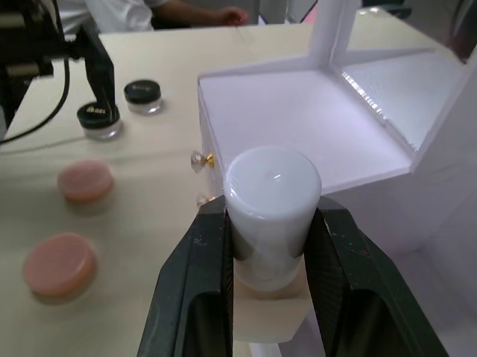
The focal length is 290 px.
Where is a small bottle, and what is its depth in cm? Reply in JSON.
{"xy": [141, 93], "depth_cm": 42.0}
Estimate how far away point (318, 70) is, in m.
0.279
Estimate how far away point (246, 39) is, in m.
0.619
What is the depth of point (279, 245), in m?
0.078
